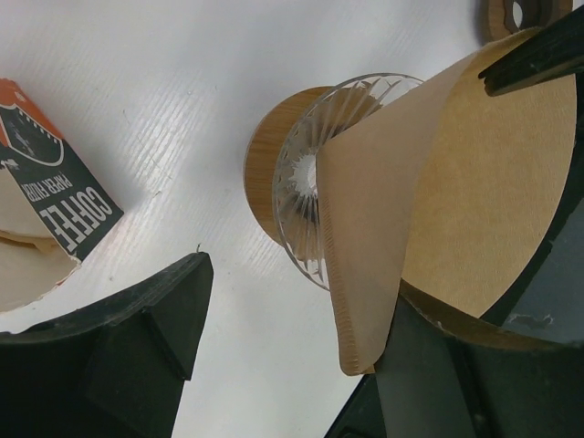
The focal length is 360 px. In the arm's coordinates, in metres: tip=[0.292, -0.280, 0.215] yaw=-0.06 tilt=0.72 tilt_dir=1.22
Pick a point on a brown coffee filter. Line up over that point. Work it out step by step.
Brown coffee filter: at (443, 201)
Where the gripper would land: (263, 229)
Error right in the image ≈ 0.062 m
Error up in the image ≈ 0.026 m
Image right, in the arm's axes = (cos(yaw), sin(yaw)) = (cos(-0.06), sin(-0.06)) = (0.998, -0.060)
Image up, in the arm's axes = (-sin(yaw), cos(yaw)) = (0.060, 0.998)
Move = error right · image right + error up · image up = 0.062 · (0.998, -0.060) + 0.026 · (0.060, 0.998) = (0.063, 0.022) m
Target = tip + move = (0.292, -0.280) + (0.063, 0.022) = (0.355, -0.258) m
Distance to move = √(0.063² + 0.022²) = 0.067 m
Lined up already (within 0.02 m)? 0.067 ≥ 0.02, so no
